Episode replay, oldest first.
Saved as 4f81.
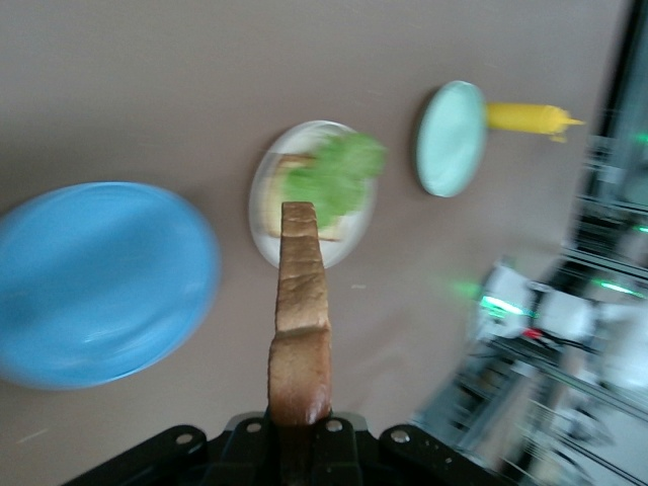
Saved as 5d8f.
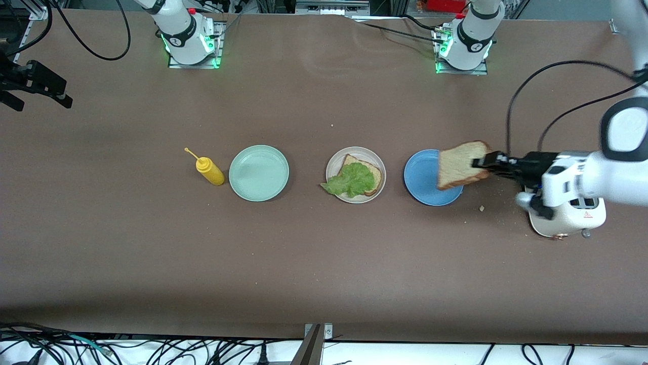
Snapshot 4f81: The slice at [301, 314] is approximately 0.8 in in width.
